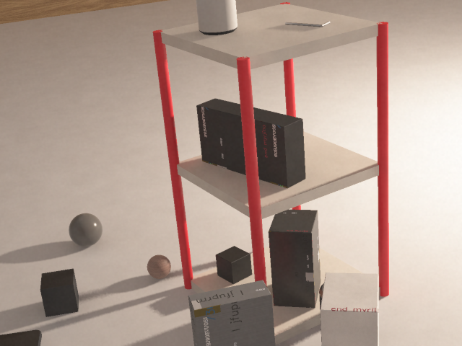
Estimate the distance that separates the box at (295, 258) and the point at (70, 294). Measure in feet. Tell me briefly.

That's roughly 1.2 feet.

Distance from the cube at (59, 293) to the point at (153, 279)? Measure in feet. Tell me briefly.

0.5 feet or so.

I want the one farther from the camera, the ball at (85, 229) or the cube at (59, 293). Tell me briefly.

The ball is the farther one.

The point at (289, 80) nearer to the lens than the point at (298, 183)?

no

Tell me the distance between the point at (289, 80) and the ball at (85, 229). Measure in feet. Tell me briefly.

Estimated: 1.5 feet.

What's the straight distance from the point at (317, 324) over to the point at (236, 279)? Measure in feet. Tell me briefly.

About 0.5 feet apart.

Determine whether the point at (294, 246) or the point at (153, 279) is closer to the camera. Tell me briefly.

It's the point at (294, 246).

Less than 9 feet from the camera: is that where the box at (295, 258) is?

yes

